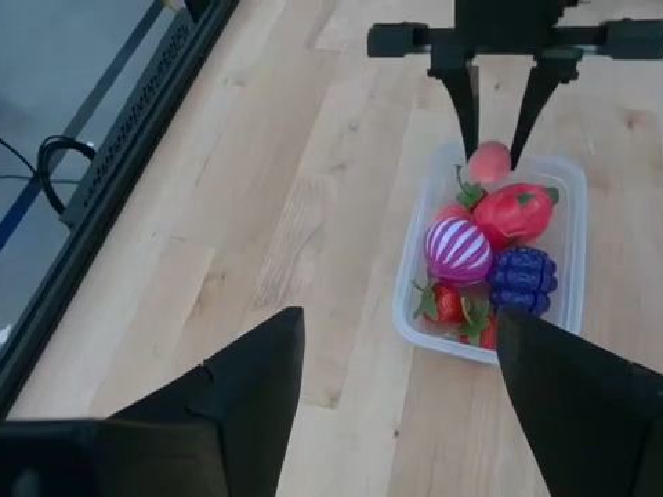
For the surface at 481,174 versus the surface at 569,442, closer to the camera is the surface at 569,442.
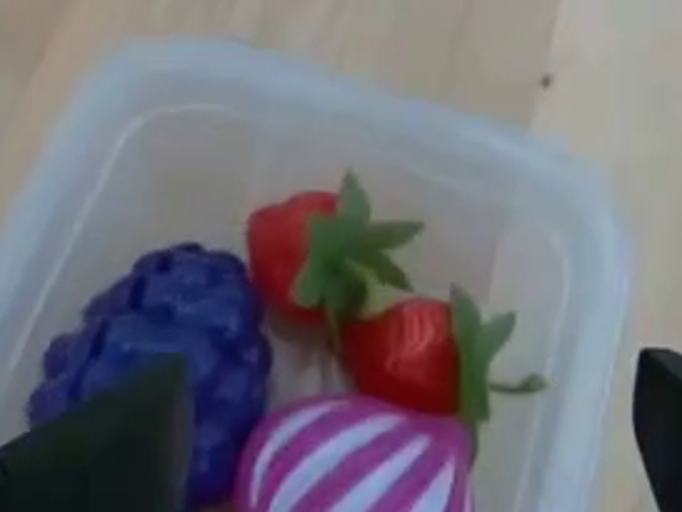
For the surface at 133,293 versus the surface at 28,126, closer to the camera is the surface at 133,293.
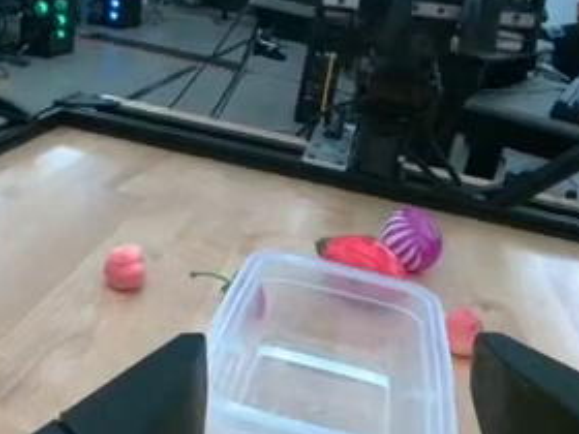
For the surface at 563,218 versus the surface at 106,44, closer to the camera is the surface at 563,218.
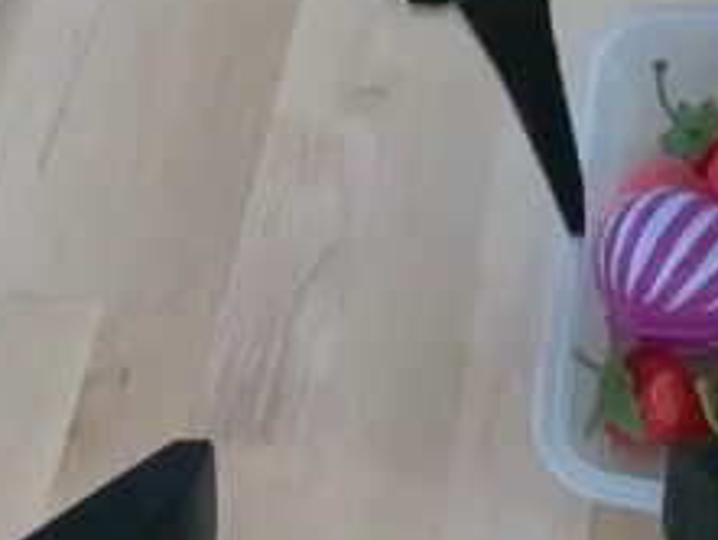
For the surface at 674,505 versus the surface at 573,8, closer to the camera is the surface at 674,505.
